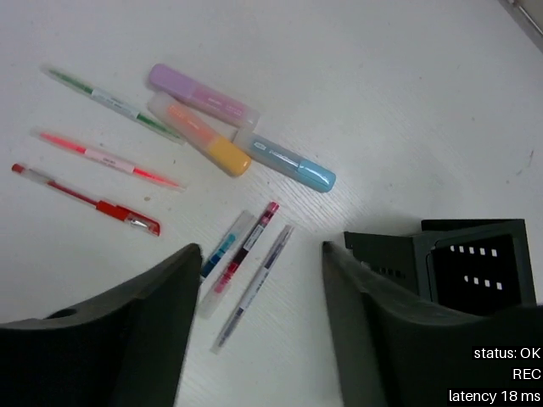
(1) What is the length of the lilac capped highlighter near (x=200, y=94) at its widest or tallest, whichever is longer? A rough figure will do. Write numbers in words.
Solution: One hundred sixteen millimetres.
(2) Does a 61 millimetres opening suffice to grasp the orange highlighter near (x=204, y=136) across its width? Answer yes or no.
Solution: Yes.
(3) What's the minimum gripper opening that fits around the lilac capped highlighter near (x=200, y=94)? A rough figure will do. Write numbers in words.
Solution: Twenty-six millimetres.
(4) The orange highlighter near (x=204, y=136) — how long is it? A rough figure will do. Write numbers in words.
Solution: One hundred nineteen millimetres.
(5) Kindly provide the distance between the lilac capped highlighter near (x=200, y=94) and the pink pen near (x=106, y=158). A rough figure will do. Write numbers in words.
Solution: One hundred twelve millimetres.
